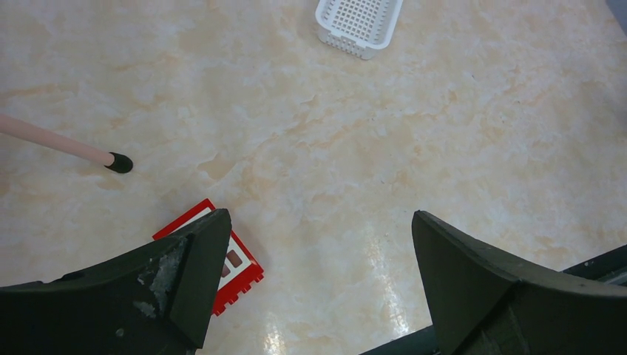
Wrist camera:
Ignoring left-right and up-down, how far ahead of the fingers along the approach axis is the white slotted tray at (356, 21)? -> 399 millimetres.
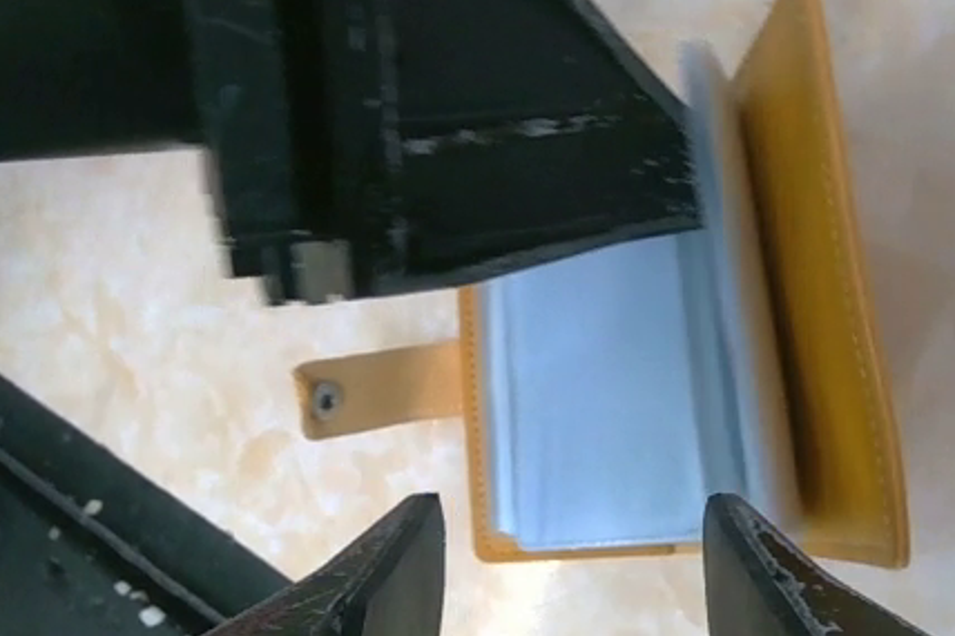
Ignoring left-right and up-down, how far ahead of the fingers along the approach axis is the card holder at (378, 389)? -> 88 millimetres.
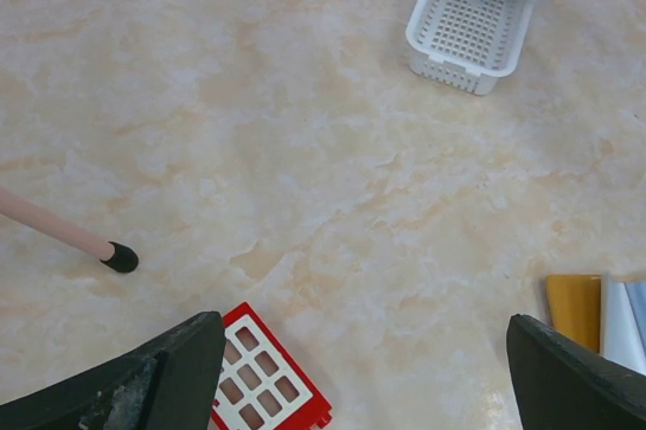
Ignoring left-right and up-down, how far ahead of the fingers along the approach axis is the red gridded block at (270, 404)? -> 62 millimetres.
